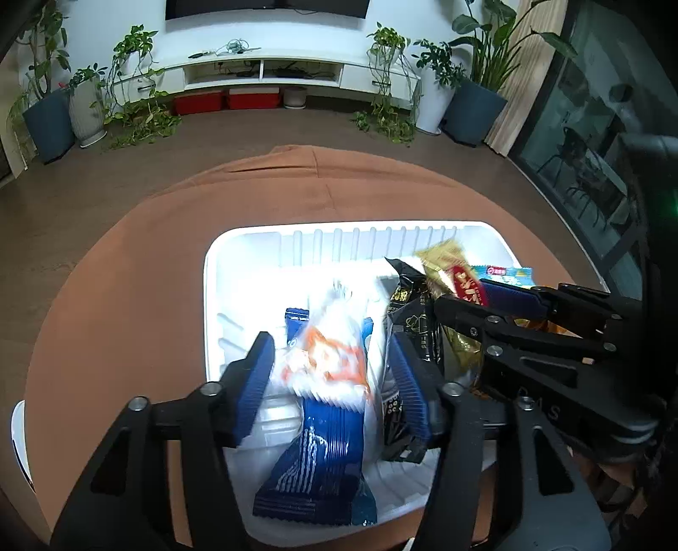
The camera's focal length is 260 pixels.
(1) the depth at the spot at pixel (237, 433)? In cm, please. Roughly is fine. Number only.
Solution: 6
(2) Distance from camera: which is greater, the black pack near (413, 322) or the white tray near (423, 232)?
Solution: white tray
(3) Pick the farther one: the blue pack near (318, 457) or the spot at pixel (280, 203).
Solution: spot at pixel (280, 203)
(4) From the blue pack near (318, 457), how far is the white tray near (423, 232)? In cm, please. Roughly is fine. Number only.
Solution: 19
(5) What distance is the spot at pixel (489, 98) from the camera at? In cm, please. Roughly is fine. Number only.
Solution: 132
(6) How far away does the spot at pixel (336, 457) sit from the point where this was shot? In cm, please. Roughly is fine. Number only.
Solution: 11
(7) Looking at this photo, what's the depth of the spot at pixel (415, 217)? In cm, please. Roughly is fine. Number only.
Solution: 27
